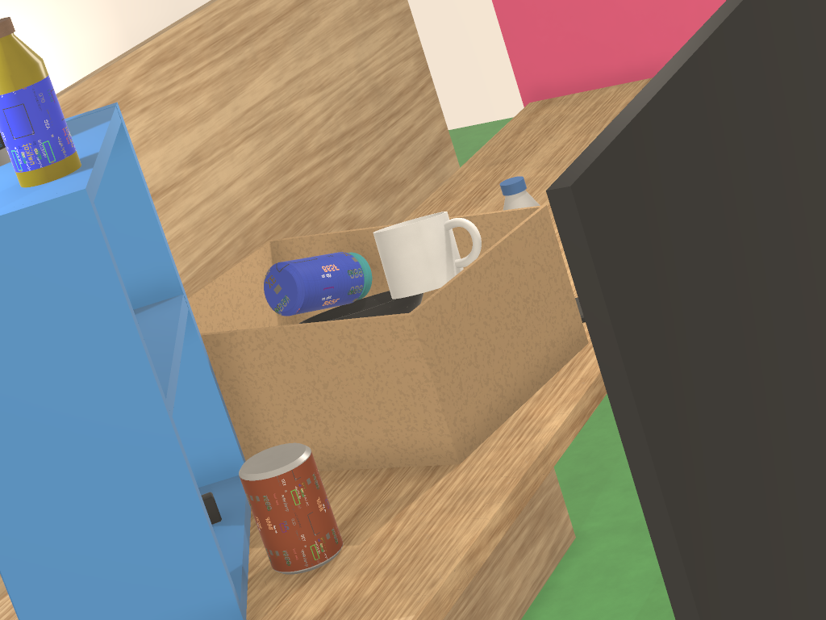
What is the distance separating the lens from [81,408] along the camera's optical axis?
80.17 inches

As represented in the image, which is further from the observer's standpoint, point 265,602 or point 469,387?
point 469,387

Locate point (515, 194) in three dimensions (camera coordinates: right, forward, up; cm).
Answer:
(12.3, 268.6, 13.7)

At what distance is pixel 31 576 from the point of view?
2081 millimetres

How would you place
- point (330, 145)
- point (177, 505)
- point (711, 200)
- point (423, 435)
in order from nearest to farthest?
point (711, 200) → point (177, 505) → point (423, 435) → point (330, 145)

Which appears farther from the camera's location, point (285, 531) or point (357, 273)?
point (357, 273)

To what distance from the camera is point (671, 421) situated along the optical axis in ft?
5.780

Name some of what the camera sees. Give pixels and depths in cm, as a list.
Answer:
- mug (423,253): 247.4 cm

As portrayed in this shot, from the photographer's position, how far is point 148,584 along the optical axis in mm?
2089

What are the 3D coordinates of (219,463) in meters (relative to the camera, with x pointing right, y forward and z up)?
(-0.211, 2.446, -0.167)

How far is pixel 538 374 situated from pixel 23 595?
65.6 centimetres

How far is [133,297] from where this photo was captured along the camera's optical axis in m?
2.387

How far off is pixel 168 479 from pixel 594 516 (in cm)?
219.2

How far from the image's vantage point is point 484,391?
7.799 ft

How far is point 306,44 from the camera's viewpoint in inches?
136.87

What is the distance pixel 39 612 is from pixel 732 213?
2.411 feet

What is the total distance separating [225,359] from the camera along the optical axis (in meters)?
2.439

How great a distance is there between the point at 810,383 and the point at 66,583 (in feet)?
2.338
